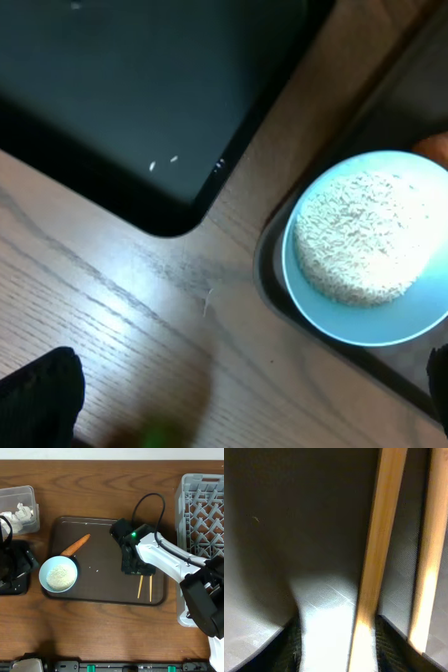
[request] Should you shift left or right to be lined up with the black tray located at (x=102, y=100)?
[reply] Aligning the TCP with the black tray located at (x=102, y=100) requires a shift to the left.
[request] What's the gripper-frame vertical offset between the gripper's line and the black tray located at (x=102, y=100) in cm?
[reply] In the wrist view, the vertical jog that puts the tool tip in line with the black tray located at (x=102, y=100) is 3 cm up.
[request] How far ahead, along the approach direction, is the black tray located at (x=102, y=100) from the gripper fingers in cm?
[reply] Measured along the approach axis, the fingertips are short of the black tray located at (x=102, y=100) by 20 cm.
